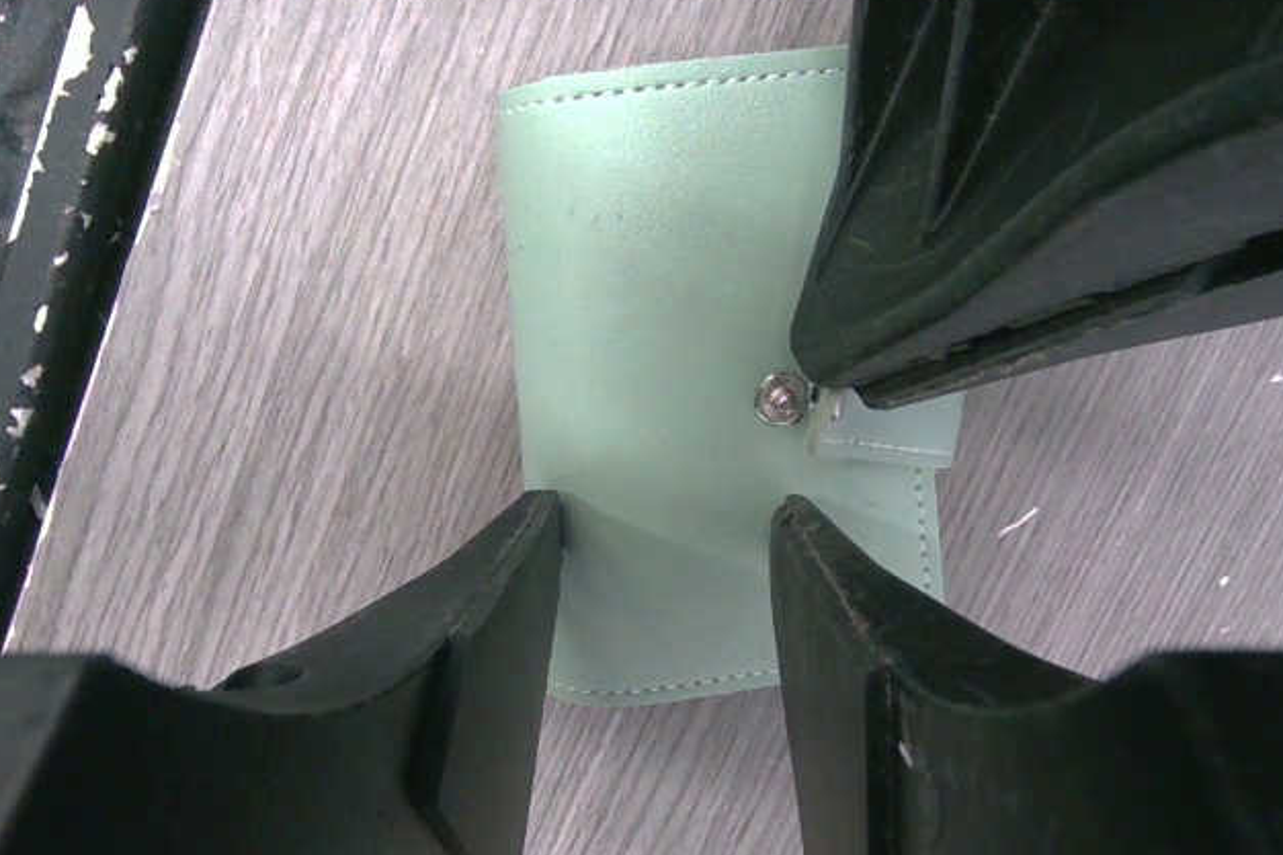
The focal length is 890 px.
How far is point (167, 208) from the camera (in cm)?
15.3
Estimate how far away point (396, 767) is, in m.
0.062
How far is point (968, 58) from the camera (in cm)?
8.7
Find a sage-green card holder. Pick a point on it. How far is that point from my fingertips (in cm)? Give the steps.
Where the fingertips would meet: pixel (660, 514), depth: about 14.9 cm
Sage-green card holder: pixel (667, 158), depth: about 13.8 cm
Forward = object depth - fingertip depth = 13.8 - 14.9 = -1.1 cm
Right of the fingertips: about 0.1 cm
Down from the fingertips: about -5.6 cm
Straight-line distance = sqrt(forward^2 + right^2 + down^2) = sqrt((-1.1)^2 + 0.1^2 + (-5.6)^2) = 5.7 cm
